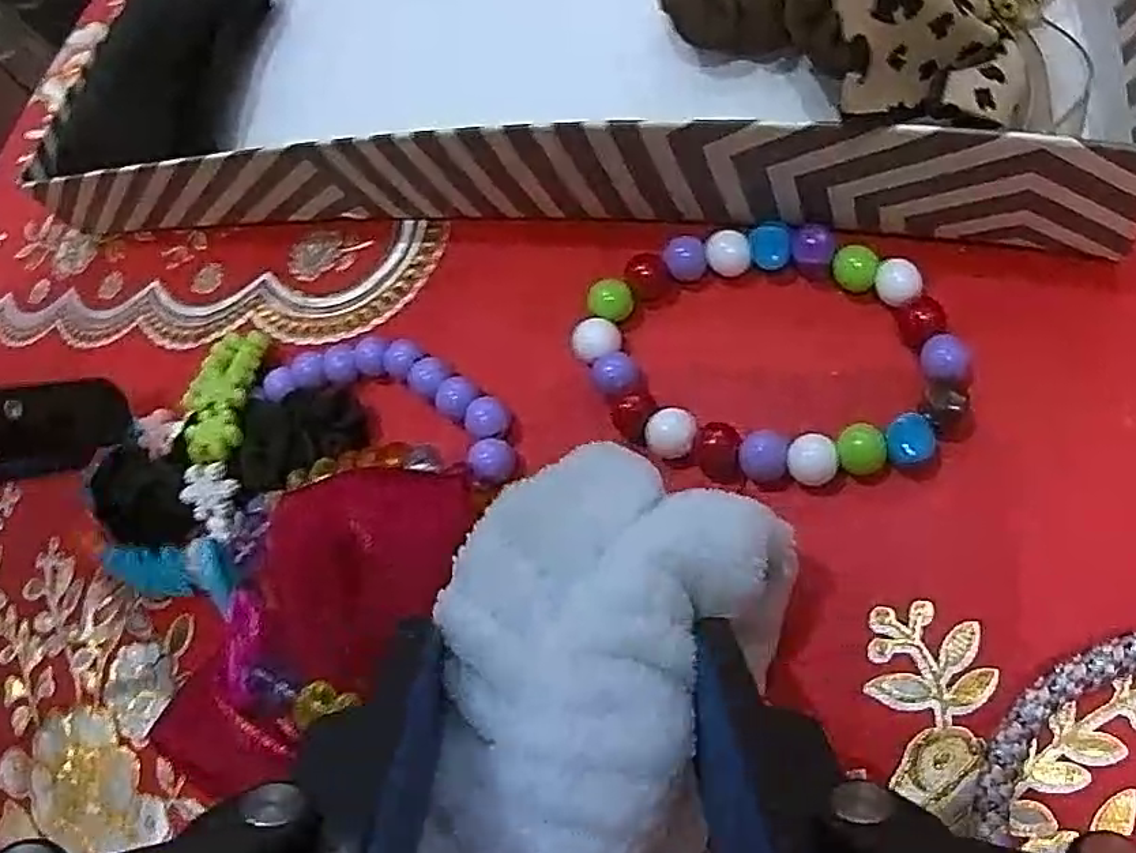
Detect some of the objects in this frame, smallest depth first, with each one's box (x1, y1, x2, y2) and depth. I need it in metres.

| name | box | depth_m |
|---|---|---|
| colorful beaded bracelet | [571, 222, 974, 488] | 0.139 |
| purple beaded bracelet | [260, 335, 518, 485] | 0.168 |
| black scrunchie | [230, 387, 370, 495] | 0.181 |

